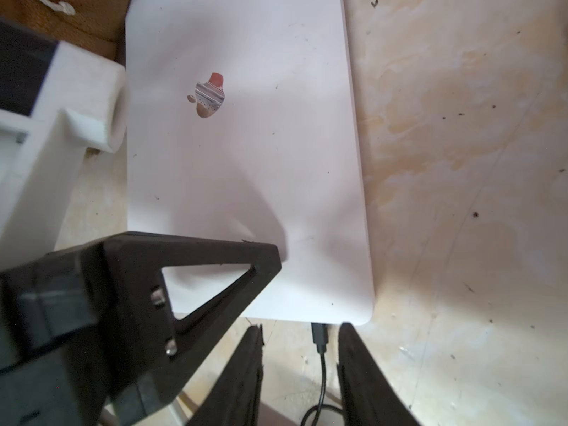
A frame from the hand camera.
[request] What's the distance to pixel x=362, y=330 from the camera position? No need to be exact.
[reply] Approximately 5 inches.
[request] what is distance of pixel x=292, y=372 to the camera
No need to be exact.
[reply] The camera is 6 inches from pixel x=292, y=372.
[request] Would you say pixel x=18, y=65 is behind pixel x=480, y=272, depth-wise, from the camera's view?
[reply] No
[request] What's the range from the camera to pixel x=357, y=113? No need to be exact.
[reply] 6 inches, roughly.
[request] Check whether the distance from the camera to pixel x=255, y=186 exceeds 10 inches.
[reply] No
